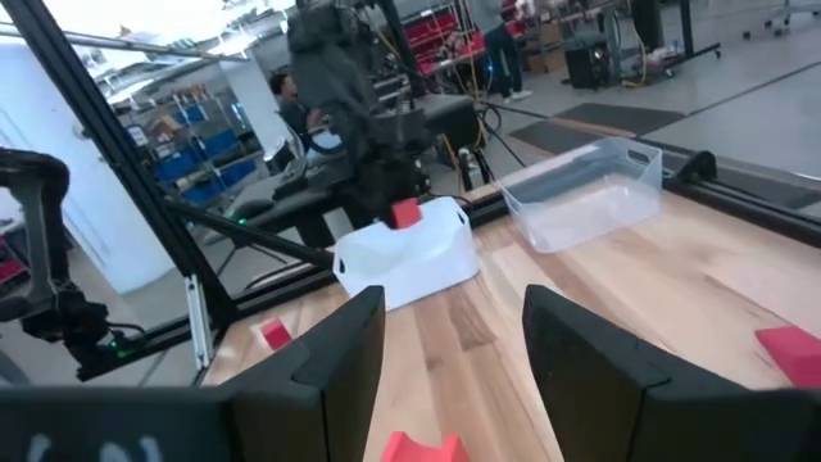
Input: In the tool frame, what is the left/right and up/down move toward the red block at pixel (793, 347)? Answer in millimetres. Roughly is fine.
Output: 273 millimeters right, 131 millimeters down
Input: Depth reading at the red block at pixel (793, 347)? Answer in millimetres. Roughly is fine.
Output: around 308 millimeters
